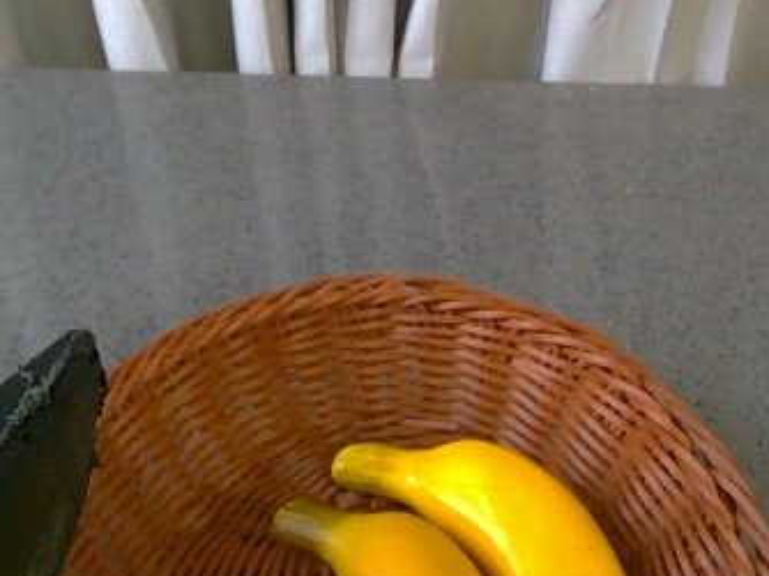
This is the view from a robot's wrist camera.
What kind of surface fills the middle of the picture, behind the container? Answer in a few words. A speckled grey tabletop or counter
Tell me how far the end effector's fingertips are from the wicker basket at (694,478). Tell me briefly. Approximately 21.9 centimeters.
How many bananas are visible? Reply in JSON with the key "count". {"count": 2}
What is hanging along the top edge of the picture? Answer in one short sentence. It is a pale, whitish curtain.
